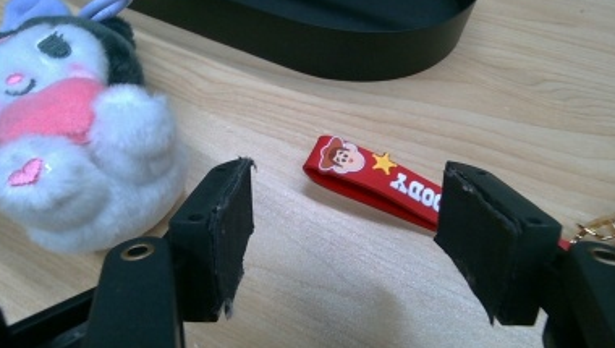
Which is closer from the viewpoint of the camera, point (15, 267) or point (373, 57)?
point (15, 267)

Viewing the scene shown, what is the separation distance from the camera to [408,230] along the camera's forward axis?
0.138m

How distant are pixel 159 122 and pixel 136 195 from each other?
0.024 m

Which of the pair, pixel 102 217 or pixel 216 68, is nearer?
pixel 102 217

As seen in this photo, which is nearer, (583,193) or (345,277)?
(345,277)

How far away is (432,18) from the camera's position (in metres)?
0.221

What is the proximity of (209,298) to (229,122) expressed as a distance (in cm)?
11.1

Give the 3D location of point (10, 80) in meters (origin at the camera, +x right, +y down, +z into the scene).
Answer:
(-0.093, -0.030, 0.112)

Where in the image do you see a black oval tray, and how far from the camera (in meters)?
(339, 57), 0.176 meters

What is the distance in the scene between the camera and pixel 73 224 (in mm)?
97

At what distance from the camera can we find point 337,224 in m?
0.139

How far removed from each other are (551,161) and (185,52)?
7.70 inches

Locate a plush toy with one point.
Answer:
[63, 164]

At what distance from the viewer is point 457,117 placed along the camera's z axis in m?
0.175

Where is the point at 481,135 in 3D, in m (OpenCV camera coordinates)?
(0.085, -0.019, 0.169)

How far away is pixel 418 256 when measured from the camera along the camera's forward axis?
0.132 m

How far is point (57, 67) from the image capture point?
0.385 feet

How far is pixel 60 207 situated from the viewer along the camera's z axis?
3.60 inches

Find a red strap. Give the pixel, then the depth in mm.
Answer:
(371,178), 133 mm

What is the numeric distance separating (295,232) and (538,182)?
0.111 m
